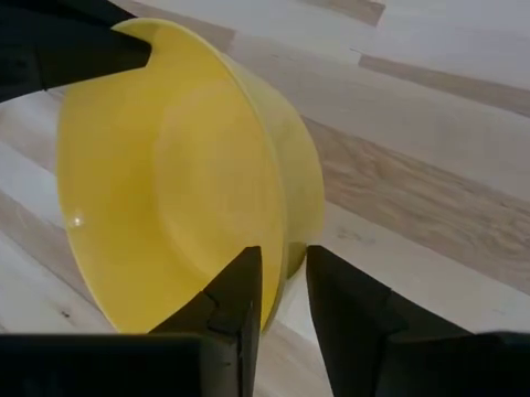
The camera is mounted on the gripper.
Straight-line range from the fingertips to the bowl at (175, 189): 7.9 centimeters.
